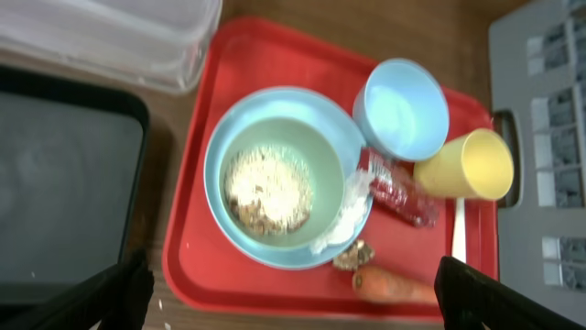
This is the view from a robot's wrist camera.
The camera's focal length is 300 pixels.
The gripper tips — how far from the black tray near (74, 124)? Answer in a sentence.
From the fingertips, the distance to the black tray comes to 0.265 metres.
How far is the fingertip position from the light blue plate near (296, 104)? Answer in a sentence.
The distance separating the light blue plate near (296, 104) from the fingertips is 0.260 metres.
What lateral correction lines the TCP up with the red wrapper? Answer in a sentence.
In the left-right direction, the red wrapper is displaced from the claw by 0.113 metres to the right.
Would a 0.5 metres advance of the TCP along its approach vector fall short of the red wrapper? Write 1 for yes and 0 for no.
0
